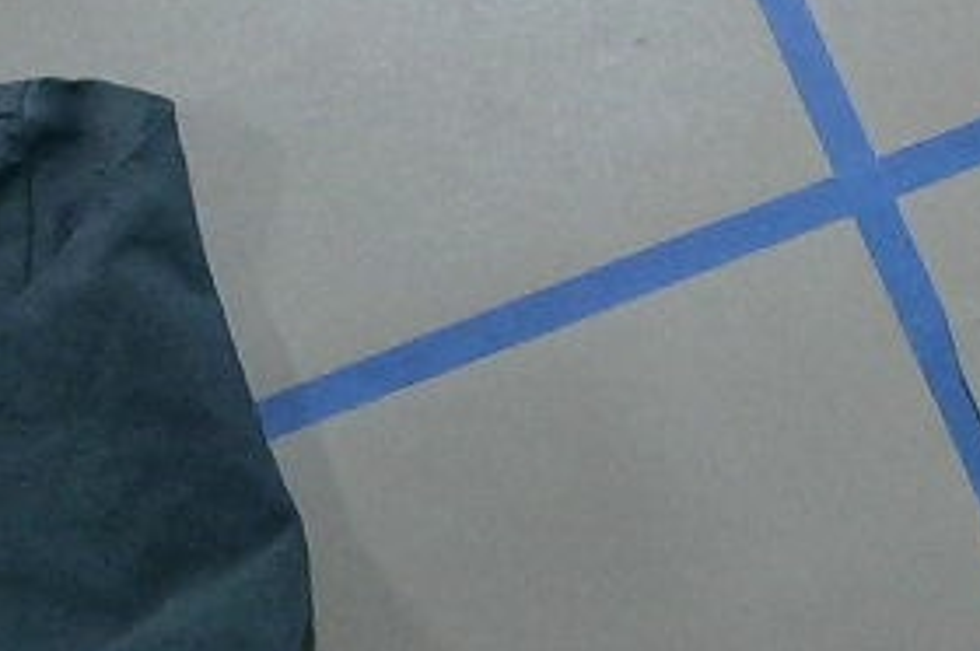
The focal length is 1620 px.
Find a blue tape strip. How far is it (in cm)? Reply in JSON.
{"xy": [796, 215], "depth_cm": 35.2}
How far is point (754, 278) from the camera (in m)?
0.350
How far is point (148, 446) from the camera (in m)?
0.352
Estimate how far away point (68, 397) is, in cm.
35.6
